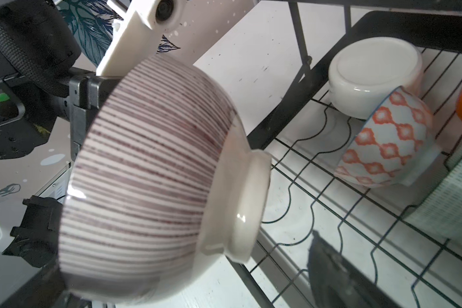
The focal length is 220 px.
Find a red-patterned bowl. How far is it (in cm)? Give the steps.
Position in the image: (394, 148)
Edge pixels: (364, 125), (422, 172)
Size in the image = sqrt((422 - 364)**2 + (172 - 125)**2) = 75 px
Physical size ~ 6.7 cm
Depth = focal length * physical size / size in the image = 220 * 6.7 / 75 = 19.7 cm
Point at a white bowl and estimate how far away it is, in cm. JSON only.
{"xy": [378, 64], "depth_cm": 29.2}
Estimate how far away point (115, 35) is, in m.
0.172
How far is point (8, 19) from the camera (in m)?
0.170
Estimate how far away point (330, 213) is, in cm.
27.1
